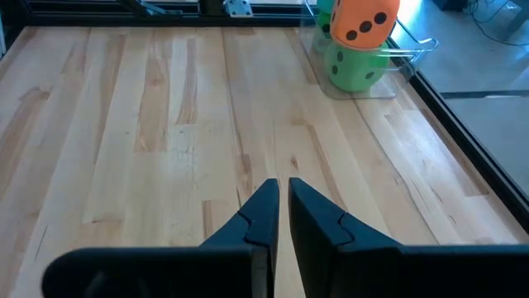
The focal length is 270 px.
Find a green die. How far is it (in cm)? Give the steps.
Pixel: (355, 67)
Endpoints: (324, 63), (381, 76)
Size in pixels = sqrt((381 - 324)**2 + (76 - 63)**2) = 58 px
Physical size ~ 10.0 cm
Depth = focal length * physical size / size in pixels = 270 * 10.0 / 58 = 46.6 cm
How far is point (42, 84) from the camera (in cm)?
42.1
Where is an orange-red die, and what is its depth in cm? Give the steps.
Pixel: (364, 17)
Endpoints: (331, 24), (393, 24)
Size in pixels = 393 - 331 = 62 px
Physical size ~ 8.9 cm
Depth = focal length * physical size / size in pixels = 270 * 8.9 / 62 = 38.8 cm
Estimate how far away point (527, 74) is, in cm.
225.0
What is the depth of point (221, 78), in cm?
47.6
